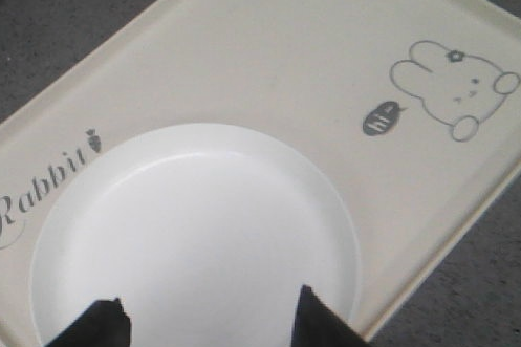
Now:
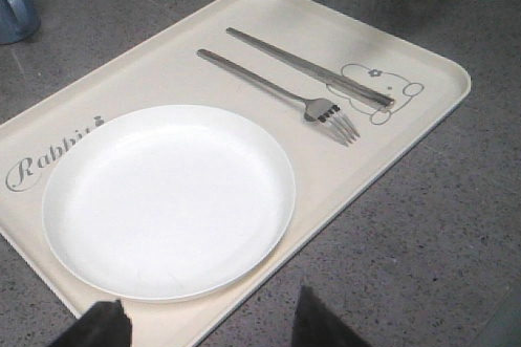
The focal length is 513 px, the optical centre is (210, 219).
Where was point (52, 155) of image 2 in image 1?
[37, 192]
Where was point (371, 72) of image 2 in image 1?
[450, 55]
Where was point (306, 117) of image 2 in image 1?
[366, 130]
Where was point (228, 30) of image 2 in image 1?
out of view
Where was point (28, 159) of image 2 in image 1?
[6, 199]
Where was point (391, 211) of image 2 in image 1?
[482, 279]
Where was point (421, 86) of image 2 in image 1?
[518, 78]
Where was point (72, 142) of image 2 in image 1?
[61, 171]
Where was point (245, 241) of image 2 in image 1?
hidden
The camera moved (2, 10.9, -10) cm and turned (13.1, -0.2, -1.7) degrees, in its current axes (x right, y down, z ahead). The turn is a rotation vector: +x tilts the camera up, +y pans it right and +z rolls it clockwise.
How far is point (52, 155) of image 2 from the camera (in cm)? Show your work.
Match in image 1: (37, 192)
Lens distortion: small
Without the rotation = (37, 192) rotated by (-13.1, 0.2, 1.7) degrees = (36, 305)
Parallax in y = 305 − 155 = 150 px
Pixels from centre = 305 − 219 = 86 px
Depth = (focal length × move down − pixels from centre × move ahead) ÷ parallax = (513 × 10.9 − 86 × (-10)) ÷ 150 = (5591.7 − (-860)) ÷ 150 = 6451.7 ÷ 150 = 43.0 cm
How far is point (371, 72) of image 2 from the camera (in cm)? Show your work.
Match in image 1: (450, 55)
Lens distortion: small
Without the rotation = (450, 55) rotated by (-13.1, 0.2, 1.7) degrees = (445, 184)
Parallax in y = 184 − 72 = 112 px
Pixels from centre = 184 − 219 = -35 px
Depth = (focal length × move down − pixels from centre × move ahead) ÷ parallax = (513 × 10.9 − (-35) × (-10)) ÷ 112 = (5591.7 − 350) ÷ 112 = 5241.7 ÷ 112 = 46.8 cm
